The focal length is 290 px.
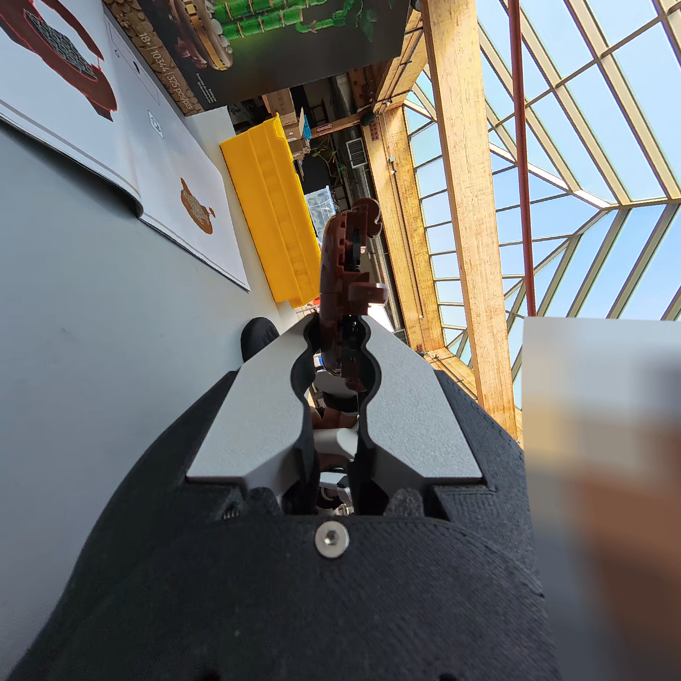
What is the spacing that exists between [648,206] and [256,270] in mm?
7224

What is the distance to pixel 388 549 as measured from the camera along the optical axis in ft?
0.160

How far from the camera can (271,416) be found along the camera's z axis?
0.079 metres

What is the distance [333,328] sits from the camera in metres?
0.121

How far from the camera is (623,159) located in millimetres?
4601

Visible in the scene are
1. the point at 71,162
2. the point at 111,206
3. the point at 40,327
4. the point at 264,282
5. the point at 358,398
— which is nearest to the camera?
the point at 40,327

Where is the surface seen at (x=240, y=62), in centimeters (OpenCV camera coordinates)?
(-10.2, -28.3, 29.1)

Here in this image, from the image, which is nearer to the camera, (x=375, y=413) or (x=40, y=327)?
(x=375, y=413)

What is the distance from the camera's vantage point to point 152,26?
24.6 cm

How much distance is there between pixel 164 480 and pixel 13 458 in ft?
0.235

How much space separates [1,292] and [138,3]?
0.948 feet

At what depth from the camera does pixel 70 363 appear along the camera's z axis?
118mm

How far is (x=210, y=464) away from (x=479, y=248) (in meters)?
5.060

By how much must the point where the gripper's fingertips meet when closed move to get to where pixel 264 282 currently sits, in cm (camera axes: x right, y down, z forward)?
(-13.0, -8.6, 33.7)

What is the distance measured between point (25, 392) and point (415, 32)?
7.039 metres

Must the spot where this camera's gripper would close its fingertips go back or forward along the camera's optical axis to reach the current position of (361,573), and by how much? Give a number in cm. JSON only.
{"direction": "back", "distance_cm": 10.7}

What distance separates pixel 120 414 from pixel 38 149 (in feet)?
0.419

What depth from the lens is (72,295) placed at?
0.128 m

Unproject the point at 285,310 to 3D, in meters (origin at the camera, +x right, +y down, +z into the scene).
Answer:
(-0.115, -0.062, 0.599)

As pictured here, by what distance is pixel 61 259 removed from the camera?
12.7 centimetres

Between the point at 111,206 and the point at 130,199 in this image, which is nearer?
the point at 111,206

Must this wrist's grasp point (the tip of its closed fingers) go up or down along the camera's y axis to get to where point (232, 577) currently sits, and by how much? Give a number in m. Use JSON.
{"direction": "down", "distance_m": 0.052}

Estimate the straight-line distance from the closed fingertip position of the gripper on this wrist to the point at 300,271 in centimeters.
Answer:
37.8

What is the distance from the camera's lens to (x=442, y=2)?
3409 mm

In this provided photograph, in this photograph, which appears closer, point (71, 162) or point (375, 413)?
point (375, 413)

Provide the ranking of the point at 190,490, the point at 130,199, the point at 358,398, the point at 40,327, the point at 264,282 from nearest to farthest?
the point at 190,490, the point at 40,327, the point at 130,199, the point at 358,398, the point at 264,282

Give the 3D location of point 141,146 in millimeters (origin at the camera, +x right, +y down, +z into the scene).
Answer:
(-152, -149, 219)
